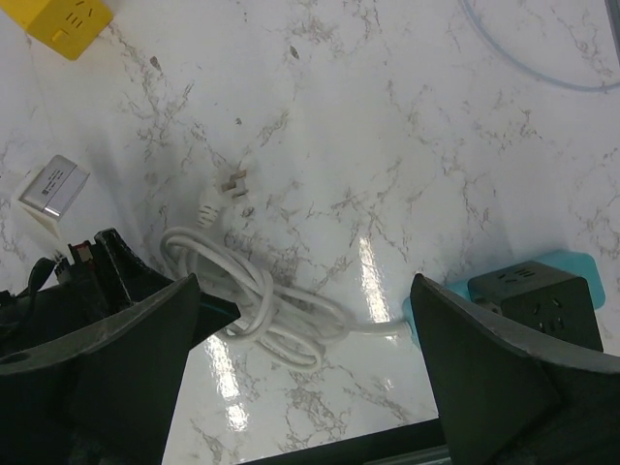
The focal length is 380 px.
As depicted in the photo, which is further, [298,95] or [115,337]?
[298,95]

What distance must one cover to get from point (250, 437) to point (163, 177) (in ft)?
0.843

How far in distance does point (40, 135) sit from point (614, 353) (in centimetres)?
56.8

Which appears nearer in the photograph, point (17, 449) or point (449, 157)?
point (17, 449)

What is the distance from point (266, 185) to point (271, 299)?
4.10 inches

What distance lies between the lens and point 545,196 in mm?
339

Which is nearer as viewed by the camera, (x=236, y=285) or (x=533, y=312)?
(x=533, y=312)

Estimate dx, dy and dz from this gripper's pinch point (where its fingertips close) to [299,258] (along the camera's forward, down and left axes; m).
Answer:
(0.199, 0.002, 0.006)

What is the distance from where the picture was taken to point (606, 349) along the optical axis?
0.341m

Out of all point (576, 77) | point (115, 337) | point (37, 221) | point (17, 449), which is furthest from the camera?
point (576, 77)

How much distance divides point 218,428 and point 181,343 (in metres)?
0.271

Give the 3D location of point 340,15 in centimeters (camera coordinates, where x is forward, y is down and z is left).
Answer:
(34.1, -19.8, -2.9)

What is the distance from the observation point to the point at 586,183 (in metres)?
0.337

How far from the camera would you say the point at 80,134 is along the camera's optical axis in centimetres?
35.2

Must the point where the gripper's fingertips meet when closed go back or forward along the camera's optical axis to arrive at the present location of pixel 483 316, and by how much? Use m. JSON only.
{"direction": "back", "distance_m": 0.049}

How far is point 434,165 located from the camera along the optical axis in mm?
342

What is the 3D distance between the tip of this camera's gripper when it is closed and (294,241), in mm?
199

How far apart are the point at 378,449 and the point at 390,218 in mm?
217

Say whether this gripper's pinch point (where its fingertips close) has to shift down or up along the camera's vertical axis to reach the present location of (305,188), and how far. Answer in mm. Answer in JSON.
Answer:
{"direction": "up", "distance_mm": 62}

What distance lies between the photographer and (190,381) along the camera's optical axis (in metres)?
0.355

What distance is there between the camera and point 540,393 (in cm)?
6.6

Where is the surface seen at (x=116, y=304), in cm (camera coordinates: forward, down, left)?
(24.9, 4.7, 12.7)

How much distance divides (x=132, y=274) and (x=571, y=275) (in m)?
0.296

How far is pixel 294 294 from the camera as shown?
348mm

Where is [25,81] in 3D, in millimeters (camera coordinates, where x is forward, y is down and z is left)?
(352, -142, 265)

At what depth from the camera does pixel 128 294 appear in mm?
244

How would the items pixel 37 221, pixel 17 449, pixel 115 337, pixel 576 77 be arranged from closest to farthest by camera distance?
pixel 17 449 → pixel 115 337 → pixel 37 221 → pixel 576 77
